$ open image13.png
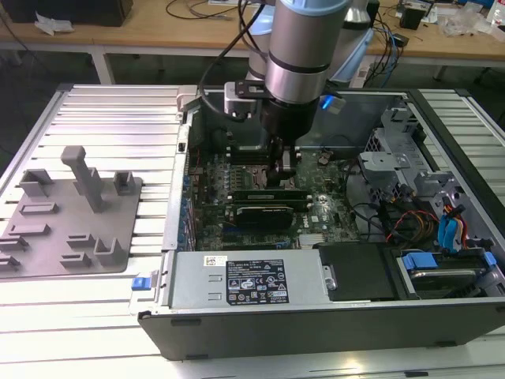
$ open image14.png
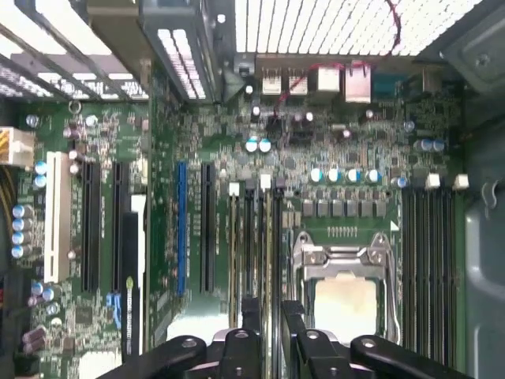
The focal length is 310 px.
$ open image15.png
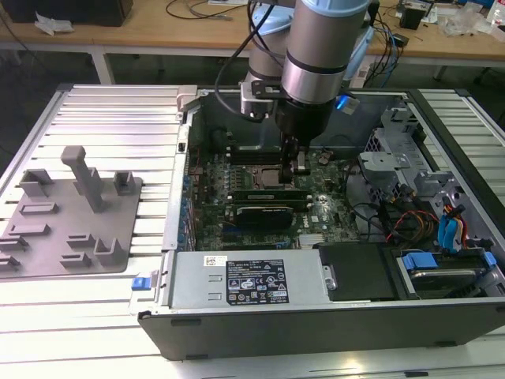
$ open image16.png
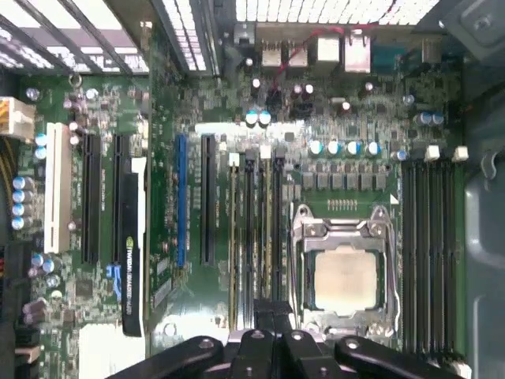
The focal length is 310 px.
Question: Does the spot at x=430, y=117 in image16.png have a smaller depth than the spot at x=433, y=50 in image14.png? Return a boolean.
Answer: false

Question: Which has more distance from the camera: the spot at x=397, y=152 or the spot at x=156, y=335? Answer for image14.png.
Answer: the spot at x=397, y=152

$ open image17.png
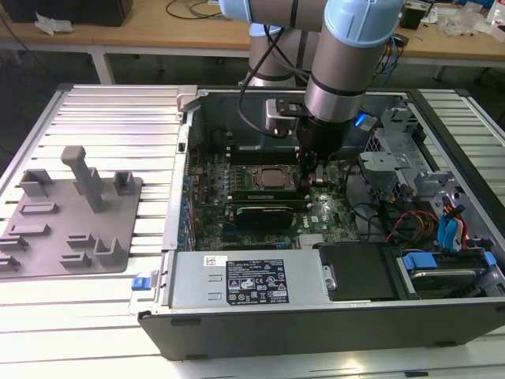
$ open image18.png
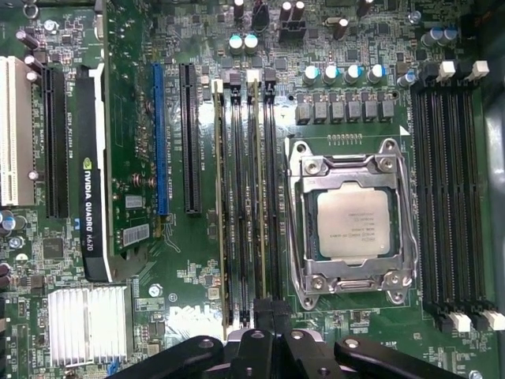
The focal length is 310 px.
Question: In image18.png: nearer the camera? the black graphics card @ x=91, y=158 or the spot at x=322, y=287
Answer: the black graphics card @ x=91, y=158

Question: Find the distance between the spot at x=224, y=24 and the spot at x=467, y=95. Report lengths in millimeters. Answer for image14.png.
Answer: 184 millimetres

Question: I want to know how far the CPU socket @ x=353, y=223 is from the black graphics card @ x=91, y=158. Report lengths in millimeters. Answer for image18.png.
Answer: 143 millimetres

